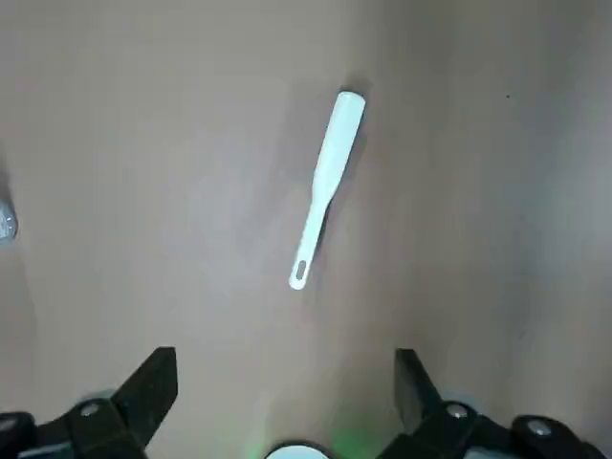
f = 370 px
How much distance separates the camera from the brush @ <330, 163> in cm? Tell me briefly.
About 50.6 centimetres from the camera.
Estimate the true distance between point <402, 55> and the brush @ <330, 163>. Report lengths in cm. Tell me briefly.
Close to 18.3 centimetres.
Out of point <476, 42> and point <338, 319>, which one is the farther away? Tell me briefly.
Point <338, 319> is more distant.
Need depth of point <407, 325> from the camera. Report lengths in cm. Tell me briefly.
Roughly 62.8 centimetres.
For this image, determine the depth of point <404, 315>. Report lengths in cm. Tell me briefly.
Point <404, 315> sits about 62.3 centimetres away.
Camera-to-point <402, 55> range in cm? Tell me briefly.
Roughly 51.5 centimetres from the viewpoint.
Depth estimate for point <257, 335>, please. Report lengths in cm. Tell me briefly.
63.6 centimetres, roughly.
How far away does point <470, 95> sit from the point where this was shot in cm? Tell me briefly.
I'd estimate 52.8 centimetres.
